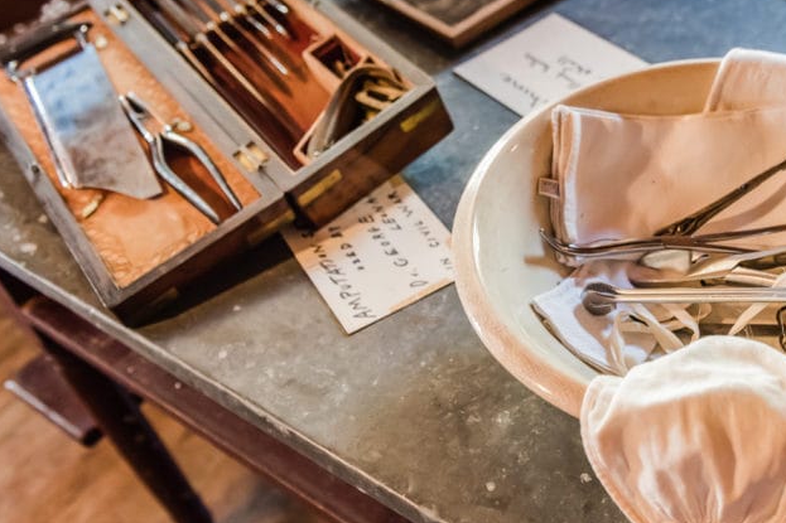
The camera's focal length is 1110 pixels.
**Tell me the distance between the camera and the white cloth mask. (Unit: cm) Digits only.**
55.0

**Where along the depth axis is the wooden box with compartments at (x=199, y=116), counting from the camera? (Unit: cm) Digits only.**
88.5

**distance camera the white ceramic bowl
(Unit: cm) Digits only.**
69.3

